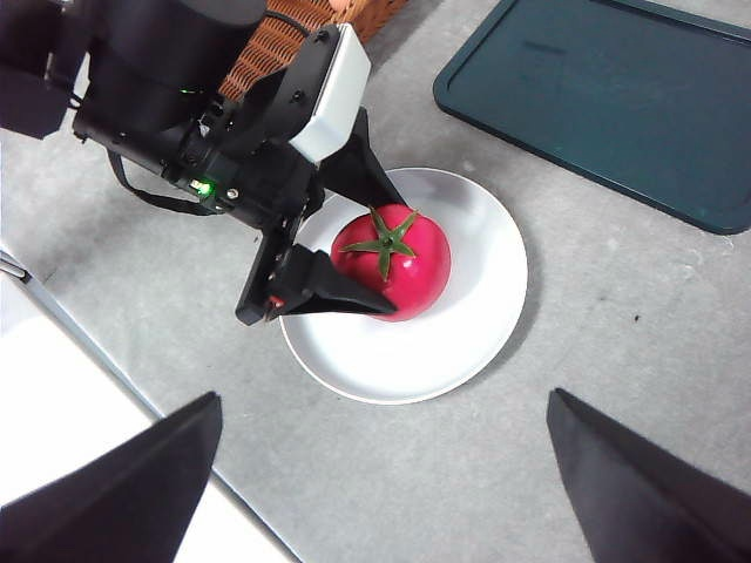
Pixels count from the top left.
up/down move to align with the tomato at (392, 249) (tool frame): Down: 29 millimeters
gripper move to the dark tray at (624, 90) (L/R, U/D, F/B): Right: 184 millimeters / up: 60 millimeters / forward: 328 millimeters
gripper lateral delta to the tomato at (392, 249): Right: 4 millimeters
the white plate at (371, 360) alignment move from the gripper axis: Left: 10 millimeters / down: 119 millimeters
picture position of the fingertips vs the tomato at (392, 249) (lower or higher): Lower
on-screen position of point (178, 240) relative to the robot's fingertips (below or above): Above
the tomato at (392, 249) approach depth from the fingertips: 210 millimeters
